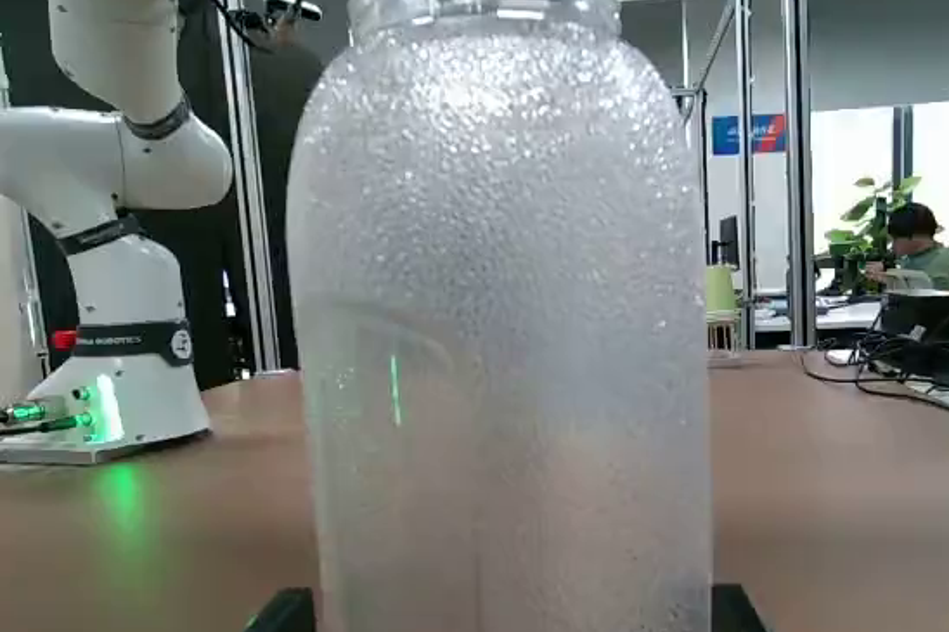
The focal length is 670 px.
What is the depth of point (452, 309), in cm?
11.6
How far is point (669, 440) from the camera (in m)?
0.130
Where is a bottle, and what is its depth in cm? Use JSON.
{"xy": [494, 217], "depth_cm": 11.4}
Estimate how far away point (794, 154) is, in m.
1.373
